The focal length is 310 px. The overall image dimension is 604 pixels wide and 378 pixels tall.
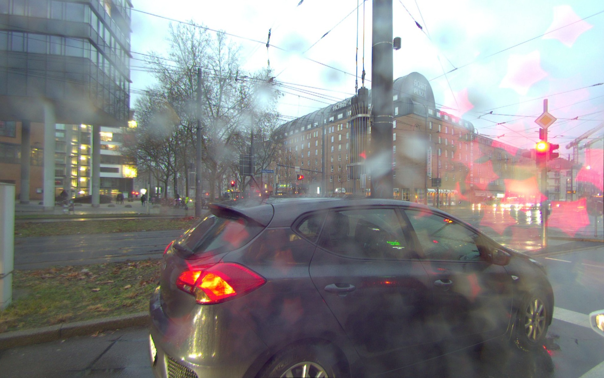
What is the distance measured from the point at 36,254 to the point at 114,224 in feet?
25.7

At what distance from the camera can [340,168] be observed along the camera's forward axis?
6379 mm

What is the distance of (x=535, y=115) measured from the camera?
33.4 ft

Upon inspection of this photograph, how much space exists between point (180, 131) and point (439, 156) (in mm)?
60718

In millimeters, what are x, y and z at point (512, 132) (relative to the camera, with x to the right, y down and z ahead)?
(7080, -1929, 10511)

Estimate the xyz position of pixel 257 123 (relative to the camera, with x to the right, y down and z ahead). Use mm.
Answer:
(-5753, -7878, 37780)

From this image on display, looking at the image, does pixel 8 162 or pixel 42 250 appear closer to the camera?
pixel 42 250

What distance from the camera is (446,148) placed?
3027 inches

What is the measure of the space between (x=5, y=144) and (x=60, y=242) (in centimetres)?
6126

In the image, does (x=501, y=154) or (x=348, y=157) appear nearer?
(x=348, y=157)

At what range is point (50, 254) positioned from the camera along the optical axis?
7928mm

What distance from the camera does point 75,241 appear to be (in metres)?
9.93

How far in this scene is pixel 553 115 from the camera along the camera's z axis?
9.88 m

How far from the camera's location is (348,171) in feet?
20.9

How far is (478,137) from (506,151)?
101cm

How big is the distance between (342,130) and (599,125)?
8.70 meters

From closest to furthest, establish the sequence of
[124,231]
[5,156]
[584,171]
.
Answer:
[584,171], [124,231], [5,156]

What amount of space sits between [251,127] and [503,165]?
31279 mm

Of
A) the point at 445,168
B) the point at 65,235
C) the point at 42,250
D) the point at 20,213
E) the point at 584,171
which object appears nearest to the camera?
the point at 42,250

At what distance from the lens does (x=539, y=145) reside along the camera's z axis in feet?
92.4

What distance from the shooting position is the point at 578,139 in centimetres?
962

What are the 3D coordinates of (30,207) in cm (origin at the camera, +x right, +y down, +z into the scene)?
(-2471, 136, 2792)

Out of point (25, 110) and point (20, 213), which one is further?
point (25, 110)
